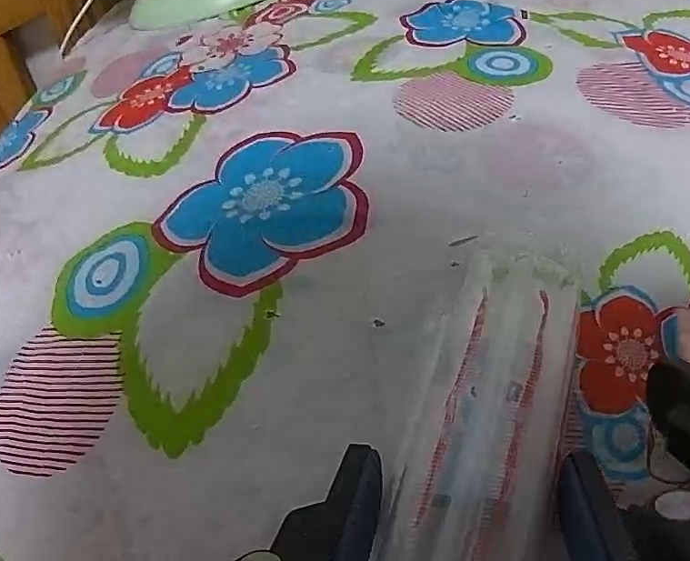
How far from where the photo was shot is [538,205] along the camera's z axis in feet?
0.601

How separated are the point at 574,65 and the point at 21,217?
287 millimetres

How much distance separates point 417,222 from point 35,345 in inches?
5.81

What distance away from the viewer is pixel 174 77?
31.9cm

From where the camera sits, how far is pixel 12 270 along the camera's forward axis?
0.220 meters

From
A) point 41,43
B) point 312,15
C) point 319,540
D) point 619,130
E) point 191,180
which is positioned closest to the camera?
point 319,540

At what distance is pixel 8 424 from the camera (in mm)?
164

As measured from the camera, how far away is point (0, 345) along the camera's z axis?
0.625 feet

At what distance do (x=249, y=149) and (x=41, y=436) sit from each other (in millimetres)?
145

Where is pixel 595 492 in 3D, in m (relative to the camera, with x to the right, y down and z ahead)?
(0.044, 0.038, 0.088)

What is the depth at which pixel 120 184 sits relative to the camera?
0.245 m

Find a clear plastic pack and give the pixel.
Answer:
(477, 454)

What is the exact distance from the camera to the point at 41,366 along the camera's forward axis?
178 millimetres

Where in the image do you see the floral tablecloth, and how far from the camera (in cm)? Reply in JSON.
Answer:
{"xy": [277, 317], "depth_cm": 17.1}

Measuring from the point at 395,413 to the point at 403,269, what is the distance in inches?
1.99

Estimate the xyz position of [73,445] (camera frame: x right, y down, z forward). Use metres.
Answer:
(-0.086, 0.048, 0.153)

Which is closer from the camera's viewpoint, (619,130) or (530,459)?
(530,459)

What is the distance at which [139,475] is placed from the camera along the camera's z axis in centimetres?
14.2

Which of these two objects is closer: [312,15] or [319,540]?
[319,540]
